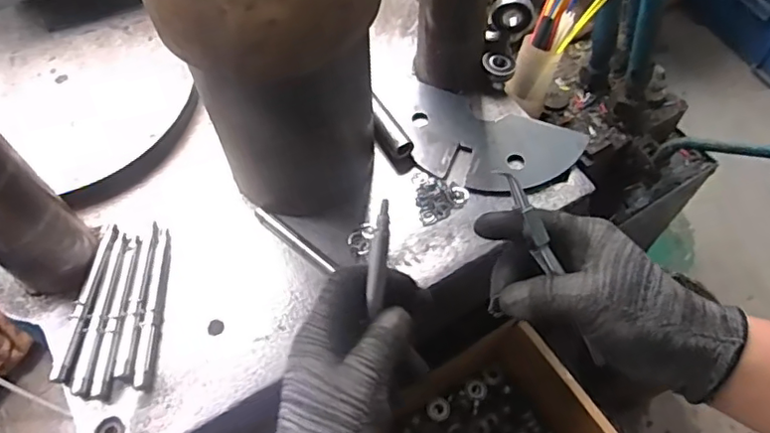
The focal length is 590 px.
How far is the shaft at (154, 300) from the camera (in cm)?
46.5
